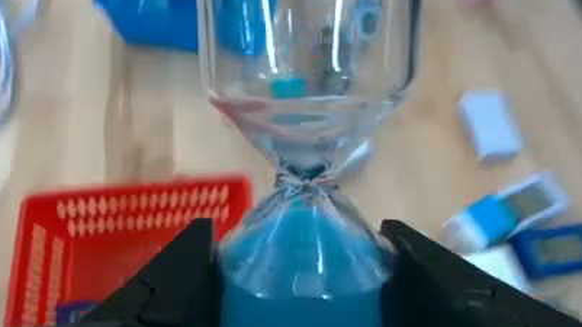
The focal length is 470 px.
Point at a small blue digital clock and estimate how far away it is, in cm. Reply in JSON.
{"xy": [560, 250], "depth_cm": 35.6}
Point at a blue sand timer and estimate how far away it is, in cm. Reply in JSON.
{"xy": [309, 93], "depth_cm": 7.8}
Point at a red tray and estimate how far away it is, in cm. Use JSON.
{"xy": [93, 231], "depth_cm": 34.7}
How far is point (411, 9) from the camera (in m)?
0.081
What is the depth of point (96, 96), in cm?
42.1
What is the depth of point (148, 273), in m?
0.076
